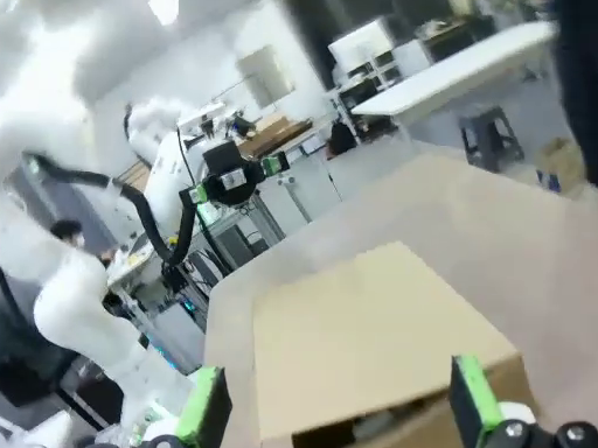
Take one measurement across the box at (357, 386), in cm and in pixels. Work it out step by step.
Real size: about 18.7 cm
Opposite edges: (293, 442), (461, 296)
Size in the image = sqrt((461 - 293)^2 + (442 - 296)^2) = 223 px
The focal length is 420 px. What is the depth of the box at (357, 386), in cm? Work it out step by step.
Depth = focal length * real size / size in the image = 420 * 18.7 / 223 = 35.2 cm
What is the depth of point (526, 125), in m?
2.984
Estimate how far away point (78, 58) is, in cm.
336.2
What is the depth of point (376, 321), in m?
0.356
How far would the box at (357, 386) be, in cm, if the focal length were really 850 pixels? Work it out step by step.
Depth = focal length * real size / size in the image = 850 * 18.7 / 223 = 71.3 cm
